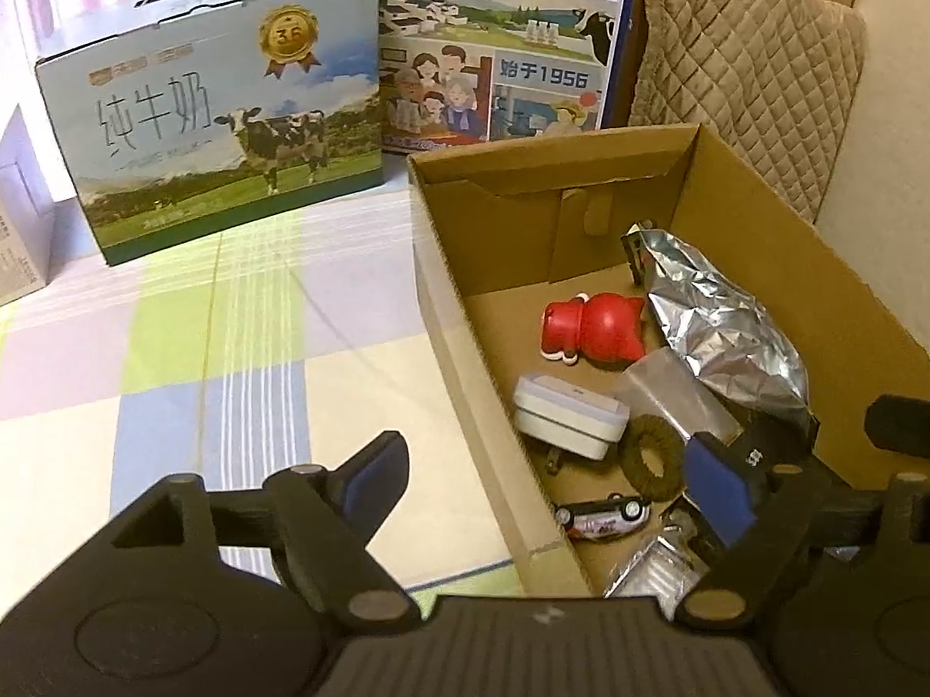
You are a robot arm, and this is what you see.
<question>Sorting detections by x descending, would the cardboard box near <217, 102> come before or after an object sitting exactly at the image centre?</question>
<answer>after</answer>
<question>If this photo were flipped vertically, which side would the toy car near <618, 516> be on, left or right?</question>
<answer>right</answer>
